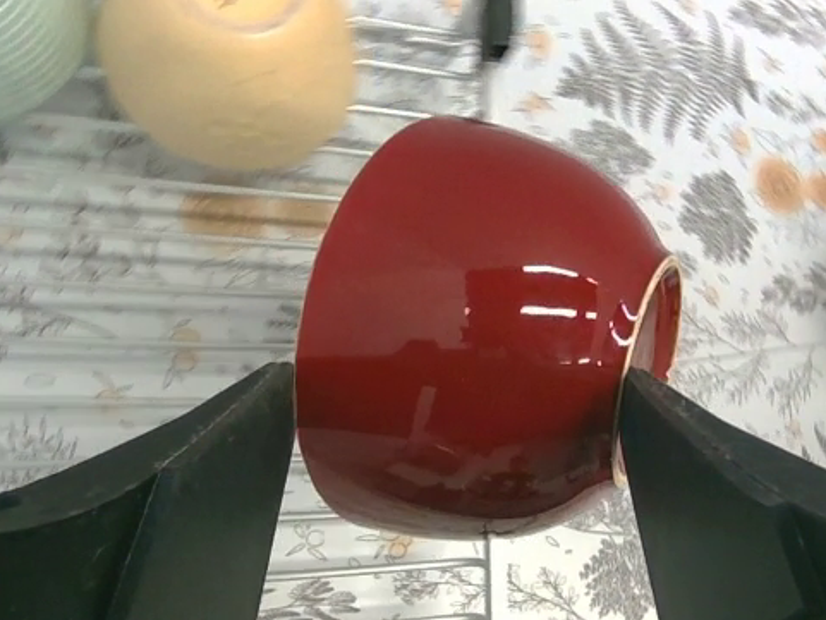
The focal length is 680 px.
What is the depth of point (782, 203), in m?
0.452
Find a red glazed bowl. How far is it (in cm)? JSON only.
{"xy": [488, 287], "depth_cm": 13.4}
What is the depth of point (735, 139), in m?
0.449
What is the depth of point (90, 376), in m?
0.304
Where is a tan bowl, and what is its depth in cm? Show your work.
Pixel: (225, 42)
Edge pixels: (98, 37), (351, 37)
Size in the image = 351 − 98 = 253 px
Physical size ≈ 9.4 cm
Distance = focal length × physical size ÷ size in the image = 680 × 9.4 ÷ 253 = 25.3 cm
